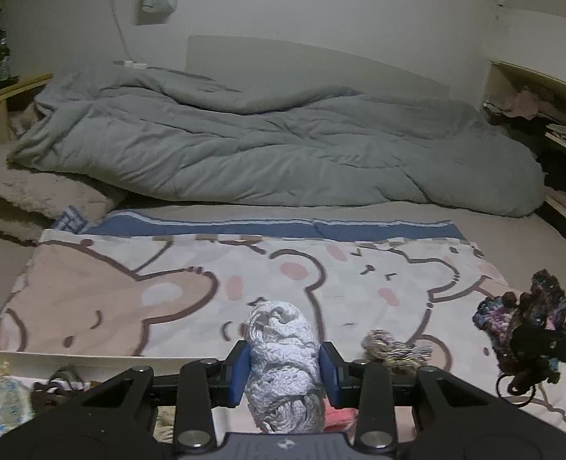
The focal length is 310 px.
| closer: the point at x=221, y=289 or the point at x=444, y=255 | The point at x=221, y=289 |
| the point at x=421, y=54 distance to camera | 112.4 centimetres |
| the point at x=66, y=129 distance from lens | 51.2 centimetres |
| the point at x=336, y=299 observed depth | 47.2 centimetres |
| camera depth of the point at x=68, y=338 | 33.9 centimetres |
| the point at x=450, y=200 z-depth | 87.0 centimetres |
